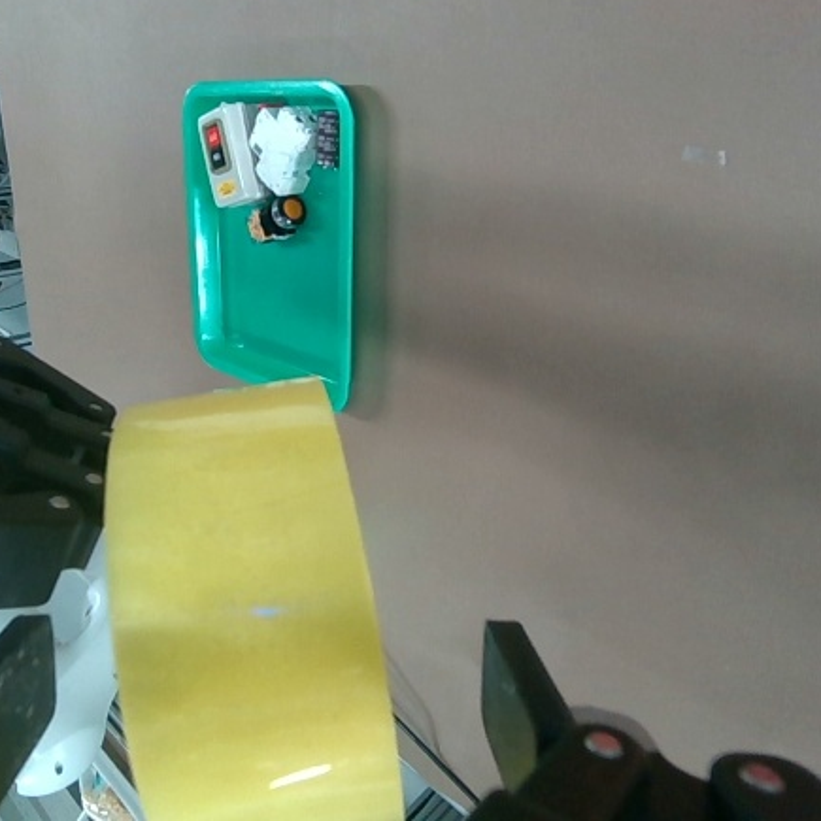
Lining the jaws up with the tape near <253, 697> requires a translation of 0 cm to the left and 1 cm down.
